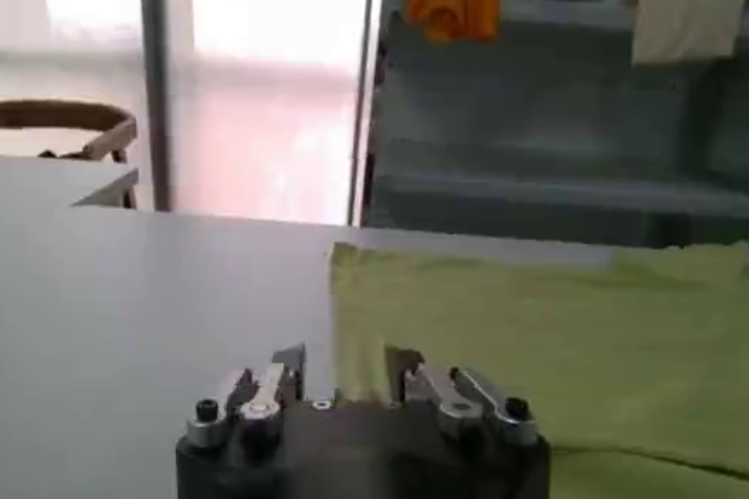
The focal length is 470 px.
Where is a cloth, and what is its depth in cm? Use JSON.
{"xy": [691, 9], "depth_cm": 88.5}
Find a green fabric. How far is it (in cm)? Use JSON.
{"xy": [627, 343], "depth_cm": 32.6}
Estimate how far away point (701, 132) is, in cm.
125.7
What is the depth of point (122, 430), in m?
0.226
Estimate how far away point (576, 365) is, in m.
0.298
